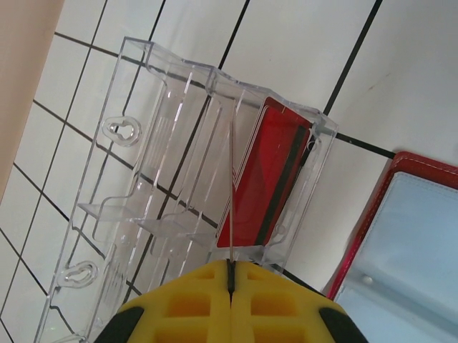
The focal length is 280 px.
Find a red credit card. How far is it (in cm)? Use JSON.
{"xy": [273, 161], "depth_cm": 17.2}
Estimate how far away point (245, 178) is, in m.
0.160
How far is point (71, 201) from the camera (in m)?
0.335
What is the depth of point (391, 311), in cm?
15.5
